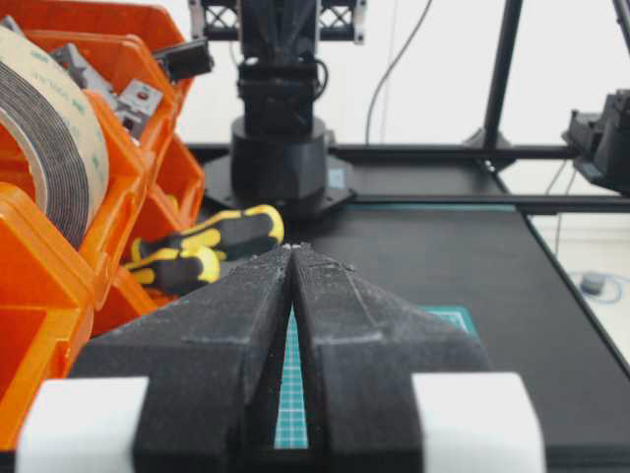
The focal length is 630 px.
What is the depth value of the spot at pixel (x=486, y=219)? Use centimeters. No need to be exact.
81 centimeters

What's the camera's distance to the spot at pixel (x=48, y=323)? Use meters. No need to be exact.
0.21 meters

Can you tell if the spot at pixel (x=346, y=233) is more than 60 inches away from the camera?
no

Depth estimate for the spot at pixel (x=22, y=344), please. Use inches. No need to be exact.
9 inches

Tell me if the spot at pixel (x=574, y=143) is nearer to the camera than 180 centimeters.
yes

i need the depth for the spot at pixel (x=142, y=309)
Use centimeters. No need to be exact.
35 centimeters

